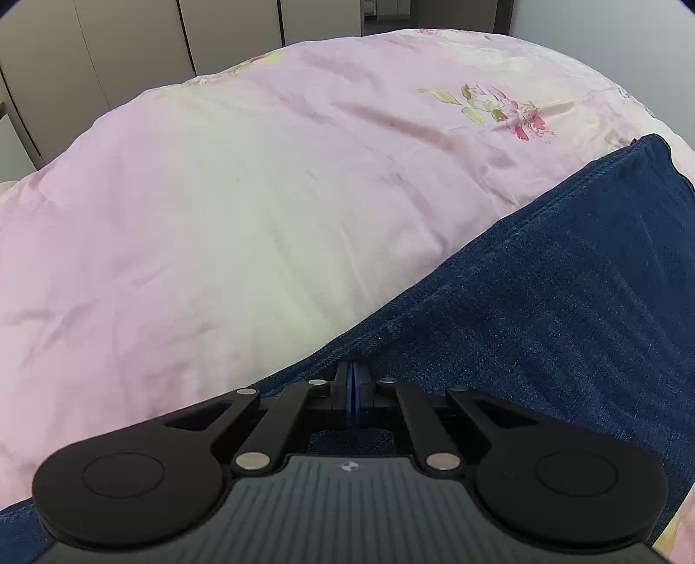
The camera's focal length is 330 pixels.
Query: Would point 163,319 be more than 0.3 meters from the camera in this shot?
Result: Nope
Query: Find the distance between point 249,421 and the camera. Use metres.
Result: From where the picture was taken, point 249,421 is about 0.082 meters away.
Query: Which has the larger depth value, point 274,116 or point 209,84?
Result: In this photo, of point 274,116 and point 209,84, the more distant one is point 209,84.
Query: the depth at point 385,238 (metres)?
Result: In camera coordinates, point 385,238 has a depth of 0.176 meters.
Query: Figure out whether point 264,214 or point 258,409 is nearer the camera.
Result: Of point 258,409 and point 264,214, the lower depth value goes to point 258,409.
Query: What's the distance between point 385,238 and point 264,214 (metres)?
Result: The estimated distance from point 264,214 to point 385,238 is 0.074 meters.
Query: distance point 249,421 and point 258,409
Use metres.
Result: Point 249,421 and point 258,409 are 0.005 meters apart.
